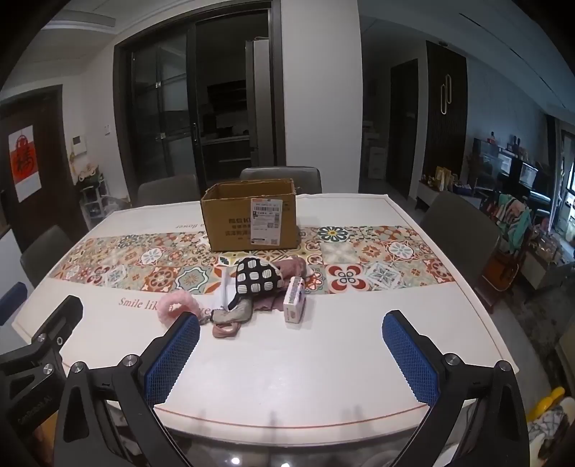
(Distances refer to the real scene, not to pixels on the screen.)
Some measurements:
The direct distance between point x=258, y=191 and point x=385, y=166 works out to 11.7 feet.
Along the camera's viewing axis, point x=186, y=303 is 1.2 feet out.
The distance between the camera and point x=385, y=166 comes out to 11.4 feet.
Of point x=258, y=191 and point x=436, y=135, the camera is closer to point x=258, y=191.
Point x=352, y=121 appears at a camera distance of 4.7 feet.
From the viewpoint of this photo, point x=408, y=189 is 9.2 feet away.
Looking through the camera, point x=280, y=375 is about 1.0 feet away.
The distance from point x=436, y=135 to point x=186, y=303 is 9.8 feet.
